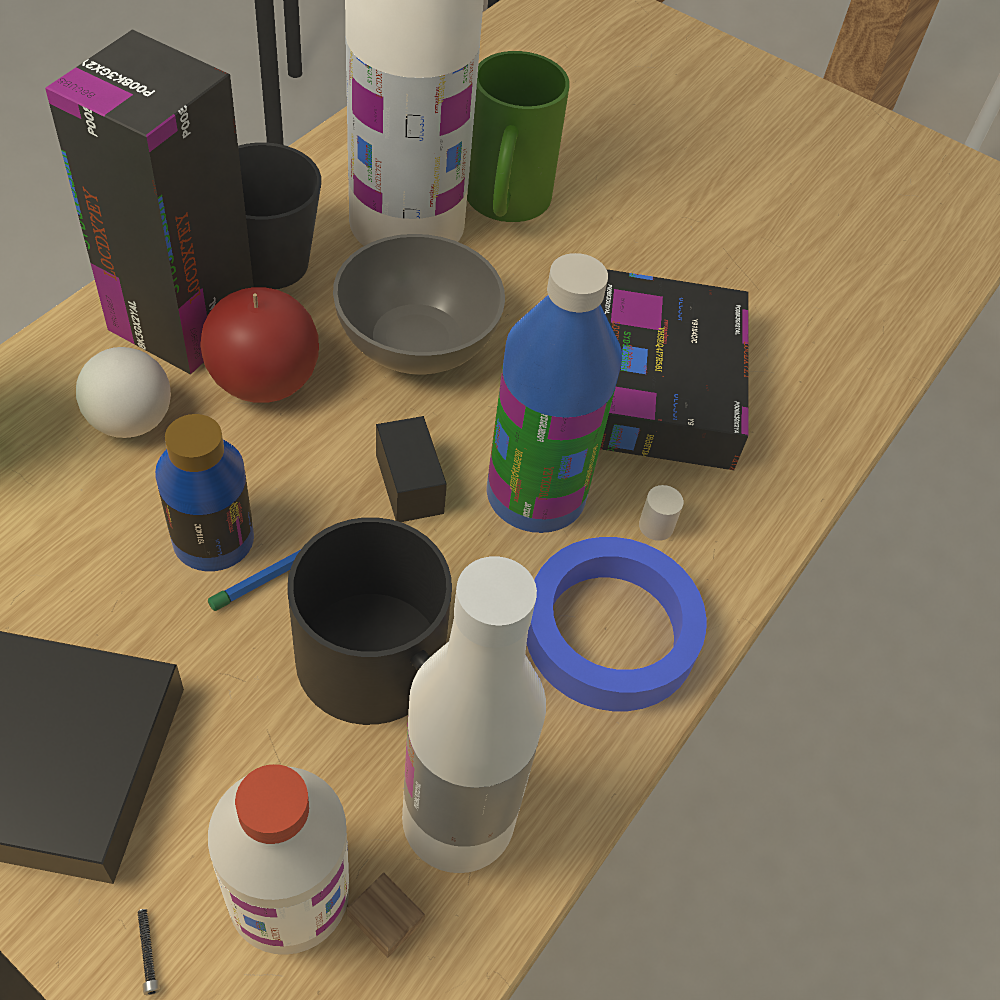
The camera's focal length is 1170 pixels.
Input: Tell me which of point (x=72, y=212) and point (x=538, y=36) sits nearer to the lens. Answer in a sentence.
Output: It's point (x=538, y=36).
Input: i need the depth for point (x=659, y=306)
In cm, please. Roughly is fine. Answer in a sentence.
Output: Its depth is about 81cm.
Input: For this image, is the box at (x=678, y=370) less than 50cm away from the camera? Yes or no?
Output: no
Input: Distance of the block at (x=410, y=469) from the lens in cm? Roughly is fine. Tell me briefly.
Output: Depth: 71cm.
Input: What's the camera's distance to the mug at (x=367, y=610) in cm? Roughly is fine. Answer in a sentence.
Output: The camera is 68cm from the mug at (x=367, y=610).
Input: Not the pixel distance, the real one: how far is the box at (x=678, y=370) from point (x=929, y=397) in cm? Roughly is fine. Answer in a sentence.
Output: That's roughly 130cm.
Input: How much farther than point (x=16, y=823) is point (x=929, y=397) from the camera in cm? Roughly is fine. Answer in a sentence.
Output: I'd say 137cm.
